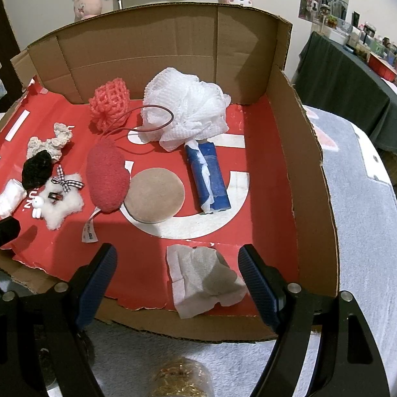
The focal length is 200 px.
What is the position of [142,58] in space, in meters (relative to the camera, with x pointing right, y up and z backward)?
(-0.066, 0.178, -0.199)

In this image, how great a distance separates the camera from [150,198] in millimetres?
171

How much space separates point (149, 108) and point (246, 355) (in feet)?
0.782

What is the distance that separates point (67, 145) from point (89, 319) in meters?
0.232

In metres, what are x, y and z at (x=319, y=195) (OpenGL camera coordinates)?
(0.078, 0.001, -0.112)

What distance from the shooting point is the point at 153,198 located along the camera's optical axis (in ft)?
0.561

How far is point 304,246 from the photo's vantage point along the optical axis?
122mm

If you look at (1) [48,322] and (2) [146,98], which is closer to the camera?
(1) [48,322]

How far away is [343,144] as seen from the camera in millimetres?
235

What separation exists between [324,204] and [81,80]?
32.8cm

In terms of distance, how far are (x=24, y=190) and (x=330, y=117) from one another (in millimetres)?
456

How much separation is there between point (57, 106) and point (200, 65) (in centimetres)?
22.7

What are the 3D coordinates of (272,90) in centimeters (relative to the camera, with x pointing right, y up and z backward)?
(9.2, 12.8, -20.4)

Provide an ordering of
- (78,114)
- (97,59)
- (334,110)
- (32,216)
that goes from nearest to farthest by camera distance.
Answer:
1. (32,216)
2. (97,59)
3. (78,114)
4. (334,110)

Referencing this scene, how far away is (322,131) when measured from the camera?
0.243 meters

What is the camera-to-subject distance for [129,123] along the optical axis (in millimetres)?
230

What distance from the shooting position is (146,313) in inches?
4.52

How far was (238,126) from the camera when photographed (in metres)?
0.234

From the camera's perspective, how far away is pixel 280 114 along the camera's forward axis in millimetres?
182

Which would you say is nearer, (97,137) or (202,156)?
(202,156)

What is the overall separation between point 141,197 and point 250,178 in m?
0.107

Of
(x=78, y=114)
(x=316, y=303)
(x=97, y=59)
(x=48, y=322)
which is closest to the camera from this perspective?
(x=48, y=322)
